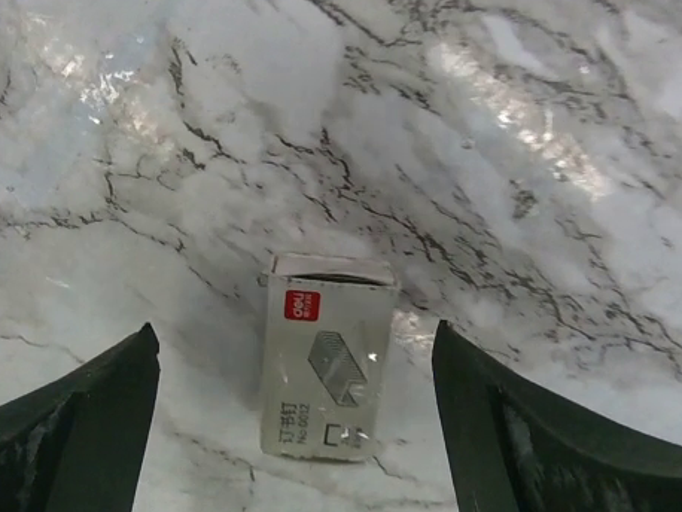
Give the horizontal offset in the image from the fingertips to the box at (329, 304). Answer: Close to 0.9 centimeters to the right.
